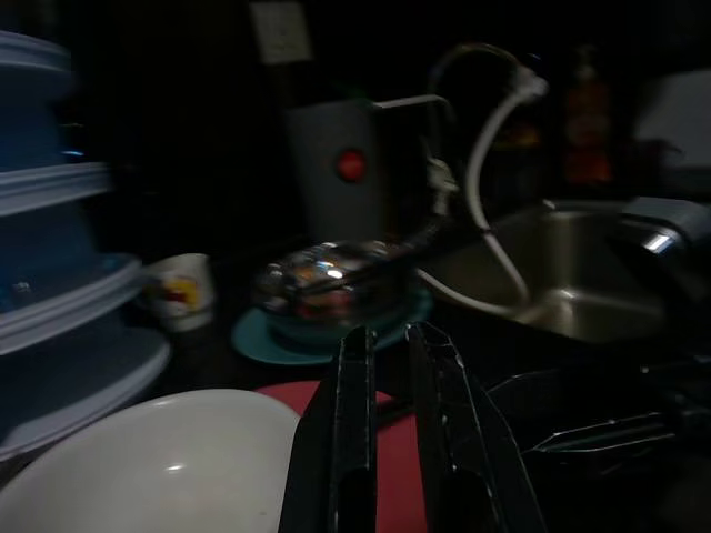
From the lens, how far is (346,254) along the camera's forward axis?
51.8 centimetres

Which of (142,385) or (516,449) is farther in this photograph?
(142,385)

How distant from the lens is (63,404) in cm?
39.8

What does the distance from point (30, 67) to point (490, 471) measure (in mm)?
464

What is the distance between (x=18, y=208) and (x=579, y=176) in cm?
93.7

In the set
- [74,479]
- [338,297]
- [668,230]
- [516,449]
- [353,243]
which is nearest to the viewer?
[516,449]

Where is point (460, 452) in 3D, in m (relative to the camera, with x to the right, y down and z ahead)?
(0.015, 0.029, 0.067)

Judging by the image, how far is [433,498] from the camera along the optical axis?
0.07m

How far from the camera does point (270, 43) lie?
685 mm

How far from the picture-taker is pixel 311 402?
0.265ft

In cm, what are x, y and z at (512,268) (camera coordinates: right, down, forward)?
(20.7, 1.3, 61.3)

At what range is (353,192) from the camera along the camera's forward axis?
2.006ft

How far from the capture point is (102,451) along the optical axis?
0.889 feet

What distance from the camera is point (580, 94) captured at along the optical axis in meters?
0.89

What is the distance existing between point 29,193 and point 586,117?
3.024 feet

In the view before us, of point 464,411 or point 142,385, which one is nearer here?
point 464,411

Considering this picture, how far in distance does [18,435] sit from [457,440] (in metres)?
0.43

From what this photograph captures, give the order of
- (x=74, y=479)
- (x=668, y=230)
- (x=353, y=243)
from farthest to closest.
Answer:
(x=353, y=243) → (x=74, y=479) → (x=668, y=230)

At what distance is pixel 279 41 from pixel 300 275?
16.17 inches

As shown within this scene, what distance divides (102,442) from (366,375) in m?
0.27

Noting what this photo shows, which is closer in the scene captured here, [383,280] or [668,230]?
[668,230]

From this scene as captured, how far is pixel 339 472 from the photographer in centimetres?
6.4

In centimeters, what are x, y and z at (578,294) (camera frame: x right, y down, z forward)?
(42.2, 7.0, 87.1)
